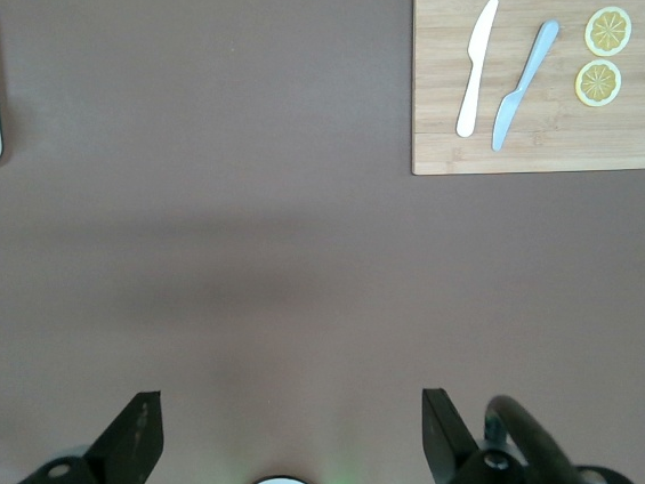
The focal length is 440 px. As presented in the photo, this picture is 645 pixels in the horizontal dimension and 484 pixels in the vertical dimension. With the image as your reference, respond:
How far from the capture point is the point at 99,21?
572 millimetres

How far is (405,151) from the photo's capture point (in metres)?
0.607

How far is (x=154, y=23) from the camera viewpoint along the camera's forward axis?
57.2 cm

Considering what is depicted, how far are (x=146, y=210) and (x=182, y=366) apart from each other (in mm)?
245

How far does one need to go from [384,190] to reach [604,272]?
34.8cm

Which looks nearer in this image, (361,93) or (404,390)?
(361,93)

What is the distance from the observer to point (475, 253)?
63.8 cm

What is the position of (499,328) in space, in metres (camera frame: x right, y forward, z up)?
(0.265, 0.662, -0.129)

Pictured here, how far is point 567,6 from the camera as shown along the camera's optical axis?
0.562 meters

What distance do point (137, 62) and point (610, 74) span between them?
630mm

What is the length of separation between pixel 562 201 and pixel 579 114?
0.119 meters

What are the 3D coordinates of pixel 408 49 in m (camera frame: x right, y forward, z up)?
(0.113, 0.578, 0.254)

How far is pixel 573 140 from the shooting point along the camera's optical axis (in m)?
0.599

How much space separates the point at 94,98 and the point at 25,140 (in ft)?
0.382

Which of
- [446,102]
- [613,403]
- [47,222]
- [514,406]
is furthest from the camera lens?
[613,403]

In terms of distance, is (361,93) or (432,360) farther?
(432,360)

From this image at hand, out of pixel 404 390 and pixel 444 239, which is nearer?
pixel 444 239

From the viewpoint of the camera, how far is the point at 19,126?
0.601 meters

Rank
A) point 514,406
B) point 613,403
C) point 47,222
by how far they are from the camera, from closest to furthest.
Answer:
point 514,406
point 47,222
point 613,403

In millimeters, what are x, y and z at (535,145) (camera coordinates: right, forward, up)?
(292, 600, 132)

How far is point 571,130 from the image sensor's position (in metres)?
0.596

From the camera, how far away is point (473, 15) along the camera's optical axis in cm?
56.5

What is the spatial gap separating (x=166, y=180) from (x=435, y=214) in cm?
38.2
